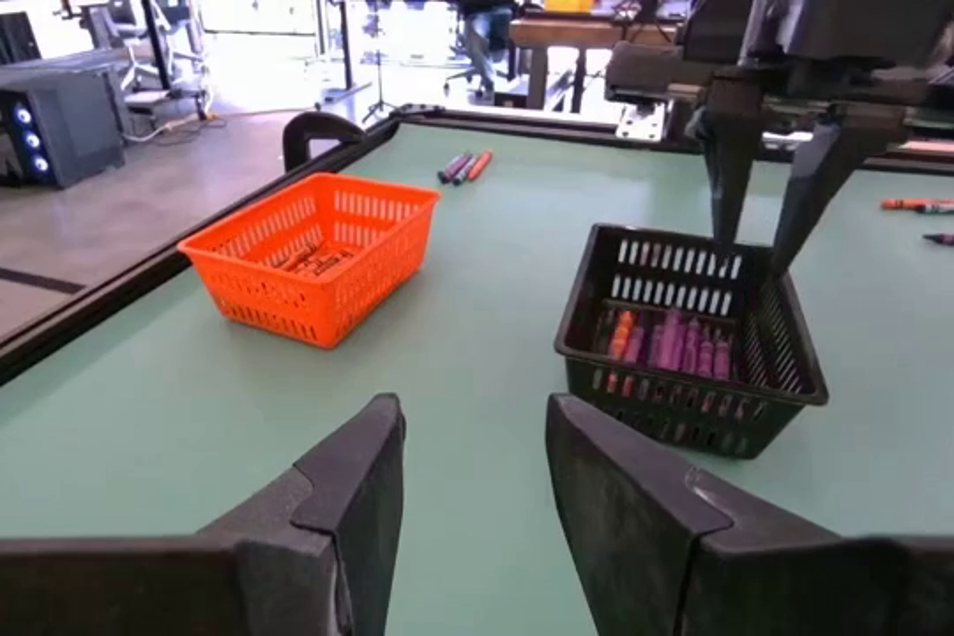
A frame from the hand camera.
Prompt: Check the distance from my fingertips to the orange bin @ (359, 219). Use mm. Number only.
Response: 375

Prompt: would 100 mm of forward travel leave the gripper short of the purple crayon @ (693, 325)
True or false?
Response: True.

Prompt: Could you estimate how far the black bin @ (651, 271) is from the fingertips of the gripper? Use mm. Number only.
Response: 326

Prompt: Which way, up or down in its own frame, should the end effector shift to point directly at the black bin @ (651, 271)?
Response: down

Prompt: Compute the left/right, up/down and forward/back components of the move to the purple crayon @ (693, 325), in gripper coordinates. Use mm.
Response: right 165, down 74, forward 252

